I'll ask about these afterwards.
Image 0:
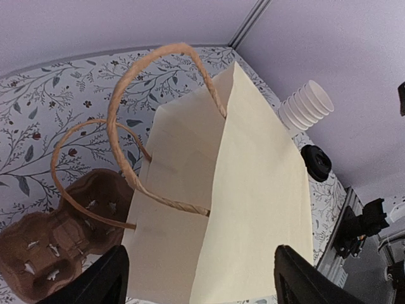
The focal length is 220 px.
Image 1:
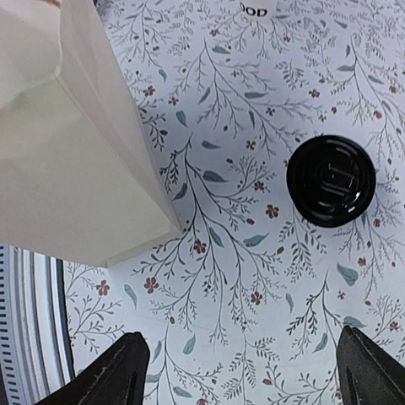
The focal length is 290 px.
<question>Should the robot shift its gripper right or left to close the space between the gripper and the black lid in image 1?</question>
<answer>Right</answer>
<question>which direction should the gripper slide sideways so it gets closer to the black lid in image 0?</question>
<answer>Right</answer>
